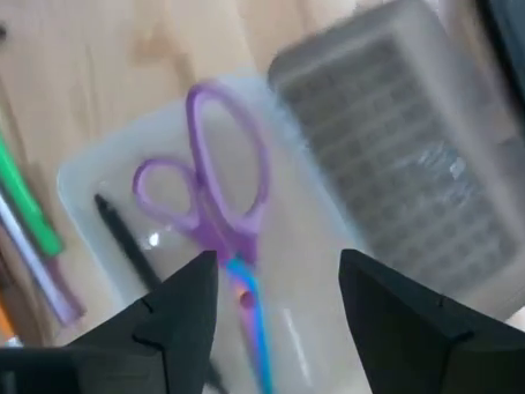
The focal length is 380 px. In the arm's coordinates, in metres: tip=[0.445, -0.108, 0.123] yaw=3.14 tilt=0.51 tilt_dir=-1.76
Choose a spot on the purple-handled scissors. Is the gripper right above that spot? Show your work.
Purple-handled scissors: pixel (224, 230)
Spot straight below the gripper: (249, 266)
Offset right in the image ≈ -0.015 m
Offset up in the image ≈ 0.021 m
Image right, in the arm's axes = (cos(yaw), sin(yaw)) = (cos(3.14), sin(3.14)) = (-1.000, 0.002)
Image up, in the arm's axes = (-sin(yaw), cos(yaw)) = (-0.002, -1.000)
Move = offset right · image right + offset up · image up = -0.015 · (-1.000, 0.002) + 0.021 · (-0.002, -1.000) = (0.015, -0.021) m
New position = tip + move = (0.445, -0.108) + (0.015, -0.021) = (0.460, -0.129) m
Length of the move = √(0.015² + (-0.021)²) = 0.026 m
Lined up (within 0.02 m)? 0.026 ≥ 0.02, so no
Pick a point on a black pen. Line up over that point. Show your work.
Black pen: pixel (119, 230)
Spot straight below the gripper: (249, 266)
Offset right in the image ≈ -0.077 m
Offset up in the image ≈ 0.021 m
Image right, in the arm's axes = (cos(yaw), sin(yaw)) = (cos(3.14), sin(3.14)) = (-1.000, 0.002)
Image up, in the arm's axes = (-sin(yaw), cos(yaw)) = (-0.002, -1.000)
Move = offset right · image right + offset up · image up = -0.077 · (-1.000, 0.002) + 0.021 · (-0.002, -1.000) = (0.077, -0.021) m
New position = tip + move = (0.445, -0.108) + (0.077, -0.021) = (0.522, -0.129) m
Length of the move = √(0.077² + (-0.021)²) = 0.080 m
Lined up to begin with (within 0.02 m)? 0.080 ≥ 0.02, so no
